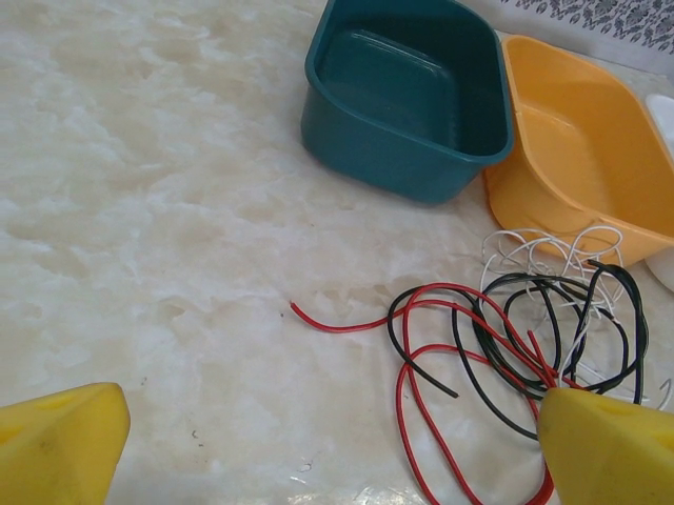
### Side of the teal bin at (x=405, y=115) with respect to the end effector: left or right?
right

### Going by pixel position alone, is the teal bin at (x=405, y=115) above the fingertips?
yes

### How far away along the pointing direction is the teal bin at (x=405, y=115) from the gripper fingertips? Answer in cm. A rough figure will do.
34

